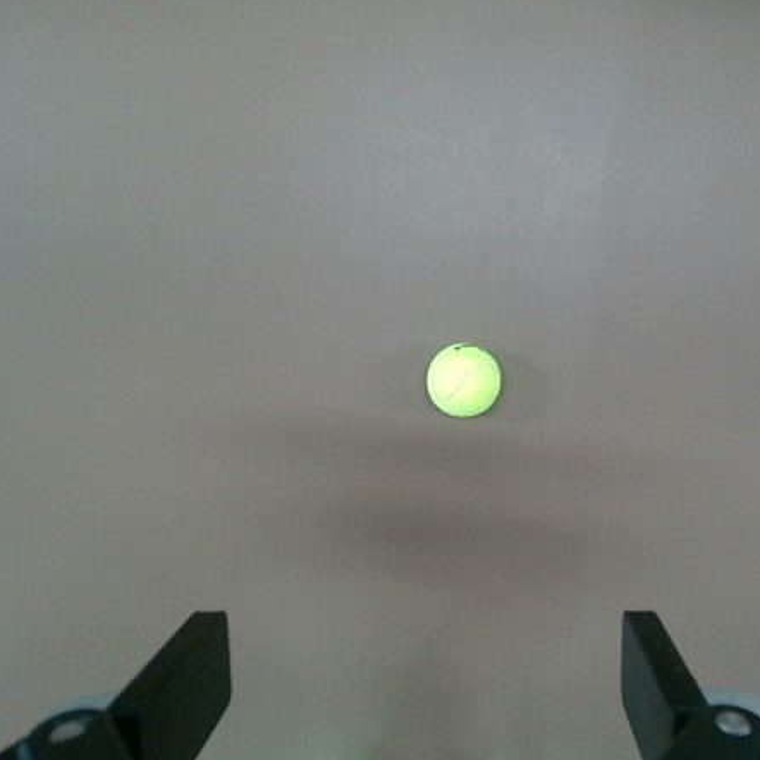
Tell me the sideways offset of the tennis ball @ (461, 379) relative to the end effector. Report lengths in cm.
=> Right: 0.3 cm
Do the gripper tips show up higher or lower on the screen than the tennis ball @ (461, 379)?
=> Lower
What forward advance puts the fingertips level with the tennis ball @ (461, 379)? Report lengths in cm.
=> 42.6 cm
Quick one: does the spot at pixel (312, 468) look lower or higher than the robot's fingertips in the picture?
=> Higher
